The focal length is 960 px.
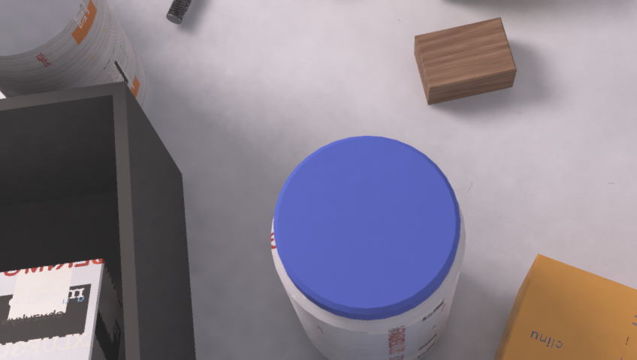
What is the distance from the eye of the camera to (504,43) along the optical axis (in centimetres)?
52.0

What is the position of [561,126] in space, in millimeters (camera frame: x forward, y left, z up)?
(525, -134, 30)

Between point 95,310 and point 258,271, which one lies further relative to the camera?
point 258,271

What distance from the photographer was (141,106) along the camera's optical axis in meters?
0.531

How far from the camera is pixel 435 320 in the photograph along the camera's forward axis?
41.1cm

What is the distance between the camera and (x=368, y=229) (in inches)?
14.50

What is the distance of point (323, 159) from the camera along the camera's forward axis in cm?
37.9

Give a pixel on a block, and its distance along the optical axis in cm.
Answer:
(464, 61), 51.8 cm

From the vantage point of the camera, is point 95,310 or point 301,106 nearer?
point 95,310

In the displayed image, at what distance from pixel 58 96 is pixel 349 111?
0.581 feet

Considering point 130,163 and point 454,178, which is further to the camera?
point 454,178

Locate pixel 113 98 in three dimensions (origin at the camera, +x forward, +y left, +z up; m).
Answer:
(0.418, 0.089, 0.036)

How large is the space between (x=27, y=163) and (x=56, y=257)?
65 millimetres

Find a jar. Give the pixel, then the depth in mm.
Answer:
[369, 248], 366 mm

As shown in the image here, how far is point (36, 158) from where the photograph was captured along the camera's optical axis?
0.474 m

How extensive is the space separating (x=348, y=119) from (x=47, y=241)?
0.179 m

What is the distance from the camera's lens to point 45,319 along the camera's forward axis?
0.419m

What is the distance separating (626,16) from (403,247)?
0.259 meters

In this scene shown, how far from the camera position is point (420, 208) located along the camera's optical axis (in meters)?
0.369
